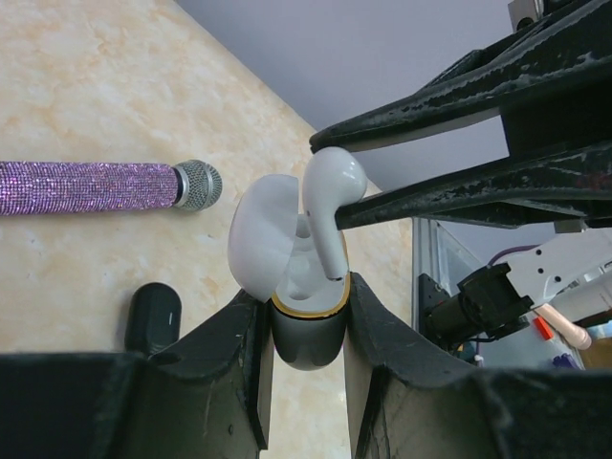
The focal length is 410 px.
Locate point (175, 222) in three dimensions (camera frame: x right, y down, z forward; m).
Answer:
(-0.127, -0.007, 0.403)

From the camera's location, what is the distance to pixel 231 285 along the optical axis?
406 millimetres

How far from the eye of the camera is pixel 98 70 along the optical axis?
451 mm

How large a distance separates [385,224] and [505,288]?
0.803 feet

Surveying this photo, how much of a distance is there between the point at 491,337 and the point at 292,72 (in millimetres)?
547

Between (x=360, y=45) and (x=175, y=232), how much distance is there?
0.49 meters

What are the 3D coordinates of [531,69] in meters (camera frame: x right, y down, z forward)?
(0.048, -0.034, 0.086)

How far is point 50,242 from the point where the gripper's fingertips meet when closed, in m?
0.25

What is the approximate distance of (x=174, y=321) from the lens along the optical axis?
0.32 meters

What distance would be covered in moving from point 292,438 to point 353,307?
0.29 meters

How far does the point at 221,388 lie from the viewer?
70 mm

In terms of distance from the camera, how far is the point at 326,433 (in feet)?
1.25

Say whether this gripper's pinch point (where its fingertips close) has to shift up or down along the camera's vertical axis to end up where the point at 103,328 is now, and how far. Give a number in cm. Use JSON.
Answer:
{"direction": "down", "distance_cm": 5.3}

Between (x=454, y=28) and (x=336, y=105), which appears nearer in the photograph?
(x=454, y=28)

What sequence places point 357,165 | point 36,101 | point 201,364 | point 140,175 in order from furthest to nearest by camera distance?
1. point 36,101
2. point 140,175
3. point 357,165
4. point 201,364

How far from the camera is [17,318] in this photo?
26.9 cm

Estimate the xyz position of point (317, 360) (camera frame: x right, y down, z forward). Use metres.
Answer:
(0.003, 0.038, 0.119)

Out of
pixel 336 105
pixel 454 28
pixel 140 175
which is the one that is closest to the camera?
pixel 140 175

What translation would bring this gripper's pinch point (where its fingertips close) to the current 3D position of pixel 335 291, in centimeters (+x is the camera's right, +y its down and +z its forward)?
(0.7, -0.2, -3.5)

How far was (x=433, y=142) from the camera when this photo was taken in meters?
0.77

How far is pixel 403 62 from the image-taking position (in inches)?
27.60

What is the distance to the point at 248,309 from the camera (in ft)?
0.36

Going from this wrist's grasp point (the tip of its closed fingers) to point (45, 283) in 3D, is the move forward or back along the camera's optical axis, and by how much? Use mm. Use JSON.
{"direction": "forward", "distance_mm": 143}

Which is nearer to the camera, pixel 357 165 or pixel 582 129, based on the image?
pixel 357 165

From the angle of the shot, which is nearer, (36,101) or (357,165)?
(357,165)

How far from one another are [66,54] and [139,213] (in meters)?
0.20

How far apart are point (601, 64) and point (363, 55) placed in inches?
26.72
